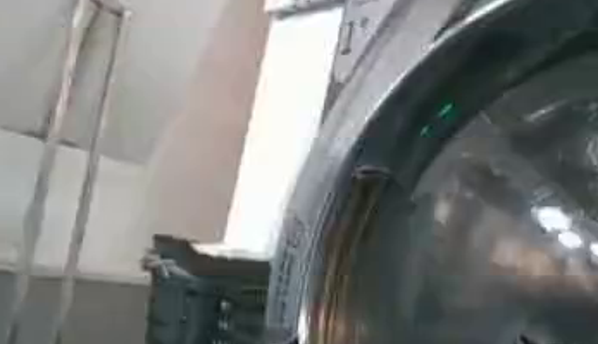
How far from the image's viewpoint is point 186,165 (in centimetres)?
337.2

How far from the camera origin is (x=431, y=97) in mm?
390

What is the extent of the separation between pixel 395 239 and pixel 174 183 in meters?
3.013

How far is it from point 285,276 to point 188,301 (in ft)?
4.270

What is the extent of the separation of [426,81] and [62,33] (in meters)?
1.267

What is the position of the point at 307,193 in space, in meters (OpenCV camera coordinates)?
(0.008, 0.017, 0.444)

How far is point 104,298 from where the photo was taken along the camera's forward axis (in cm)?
274.9

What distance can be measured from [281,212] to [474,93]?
5.895 feet

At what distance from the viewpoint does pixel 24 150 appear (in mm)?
3097

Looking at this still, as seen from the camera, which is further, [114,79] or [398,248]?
[114,79]

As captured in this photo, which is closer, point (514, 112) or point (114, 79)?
point (514, 112)

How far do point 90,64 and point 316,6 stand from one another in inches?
33.64

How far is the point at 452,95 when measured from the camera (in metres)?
0.385

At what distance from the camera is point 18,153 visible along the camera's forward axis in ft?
10.104

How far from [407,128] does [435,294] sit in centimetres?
13.0

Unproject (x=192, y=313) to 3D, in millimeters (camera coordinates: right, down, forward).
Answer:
(-305, 417, 1678)

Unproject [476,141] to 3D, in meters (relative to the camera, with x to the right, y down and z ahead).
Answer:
(0.128, -0.022, 0.393)

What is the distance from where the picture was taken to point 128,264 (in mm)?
3253

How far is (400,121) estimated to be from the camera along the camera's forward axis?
0.404 metres

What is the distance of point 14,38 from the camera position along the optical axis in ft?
4.509
